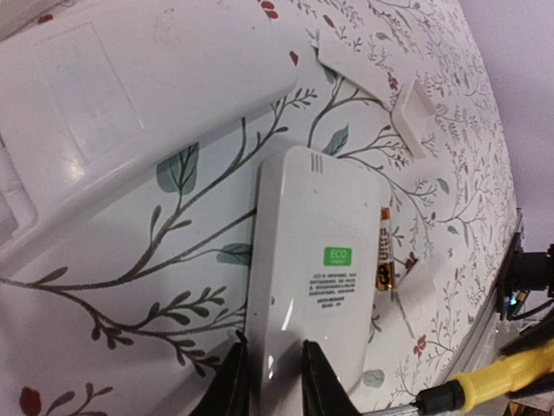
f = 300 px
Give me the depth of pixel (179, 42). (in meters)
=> 0.08 meters
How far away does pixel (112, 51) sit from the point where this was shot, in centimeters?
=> 6 centimeters
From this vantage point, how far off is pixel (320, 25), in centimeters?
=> 14 centimeters
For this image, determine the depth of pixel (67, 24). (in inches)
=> 2 inches
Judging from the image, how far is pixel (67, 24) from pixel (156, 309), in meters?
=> 0.09 meters
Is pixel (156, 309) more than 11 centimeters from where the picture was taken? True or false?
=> False
